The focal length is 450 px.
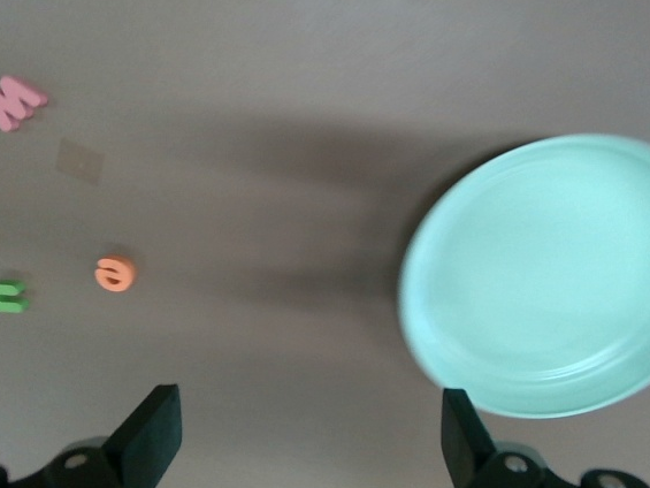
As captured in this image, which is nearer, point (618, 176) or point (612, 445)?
point (618, 176)

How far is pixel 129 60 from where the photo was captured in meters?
0.278

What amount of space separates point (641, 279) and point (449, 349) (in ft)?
0.449

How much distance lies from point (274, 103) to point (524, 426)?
0.994 feet

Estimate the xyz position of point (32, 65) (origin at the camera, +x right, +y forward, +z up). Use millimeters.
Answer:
(-184, 285, 113)

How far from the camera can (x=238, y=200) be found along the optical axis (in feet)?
0.992

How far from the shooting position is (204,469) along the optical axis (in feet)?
1.270

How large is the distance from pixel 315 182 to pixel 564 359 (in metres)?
0.217

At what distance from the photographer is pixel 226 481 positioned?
1.278 ft

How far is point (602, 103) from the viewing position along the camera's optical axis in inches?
10.17

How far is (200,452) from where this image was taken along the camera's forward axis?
1.249ft

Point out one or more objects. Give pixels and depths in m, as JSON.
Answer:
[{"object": "green plate", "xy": [560, 274], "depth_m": 0.293}]

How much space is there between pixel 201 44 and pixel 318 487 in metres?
0.354

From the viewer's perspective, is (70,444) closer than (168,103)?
No

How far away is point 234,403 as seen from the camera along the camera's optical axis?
1.182 ft

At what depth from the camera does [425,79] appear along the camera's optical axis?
0.264 m

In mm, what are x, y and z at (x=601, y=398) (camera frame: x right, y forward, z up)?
(193, 302, -108)

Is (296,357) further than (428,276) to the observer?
Yes
